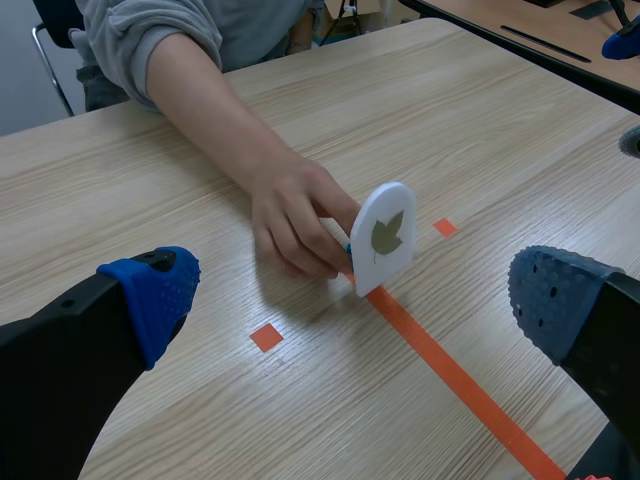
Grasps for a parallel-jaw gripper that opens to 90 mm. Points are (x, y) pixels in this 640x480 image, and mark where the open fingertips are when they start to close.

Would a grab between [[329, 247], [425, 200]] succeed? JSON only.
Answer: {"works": true}

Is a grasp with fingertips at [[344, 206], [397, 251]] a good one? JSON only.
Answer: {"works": true}

